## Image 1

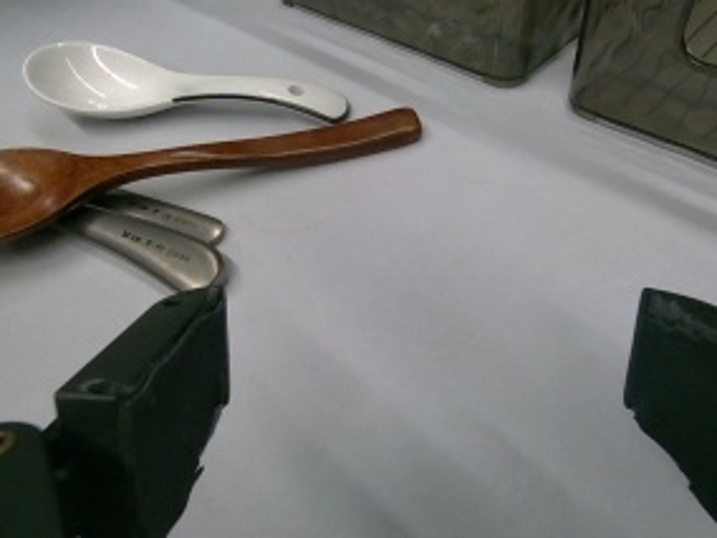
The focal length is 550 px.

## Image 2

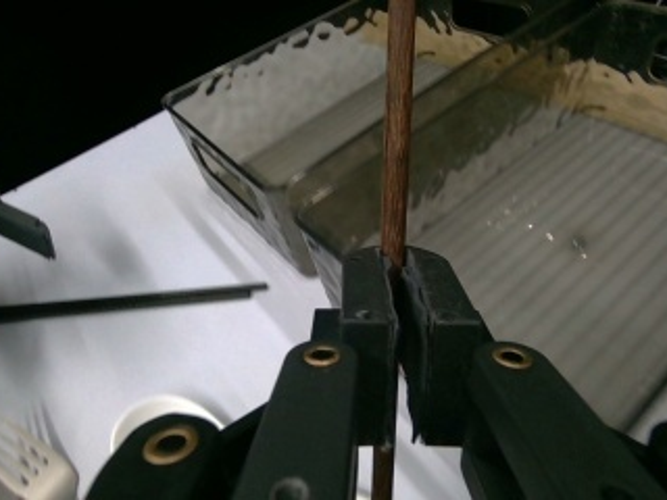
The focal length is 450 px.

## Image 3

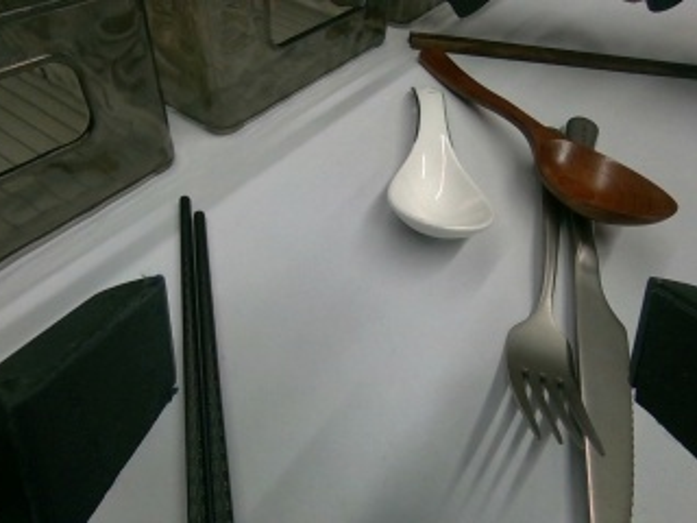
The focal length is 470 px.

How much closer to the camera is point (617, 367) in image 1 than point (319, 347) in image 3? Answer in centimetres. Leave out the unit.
2.2
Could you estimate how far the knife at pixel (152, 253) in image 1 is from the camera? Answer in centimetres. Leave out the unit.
17.5
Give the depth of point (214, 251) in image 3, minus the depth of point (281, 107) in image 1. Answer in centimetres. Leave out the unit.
-4.6
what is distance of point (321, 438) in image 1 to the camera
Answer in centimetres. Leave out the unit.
13.4
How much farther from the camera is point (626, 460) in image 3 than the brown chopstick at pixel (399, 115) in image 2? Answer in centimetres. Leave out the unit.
4.8
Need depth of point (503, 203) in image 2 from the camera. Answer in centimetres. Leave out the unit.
28.8
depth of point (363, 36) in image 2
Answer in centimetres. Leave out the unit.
39.7
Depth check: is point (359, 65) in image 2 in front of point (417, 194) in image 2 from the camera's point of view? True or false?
False.
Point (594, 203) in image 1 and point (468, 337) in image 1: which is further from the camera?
point (594, 203) in image 1
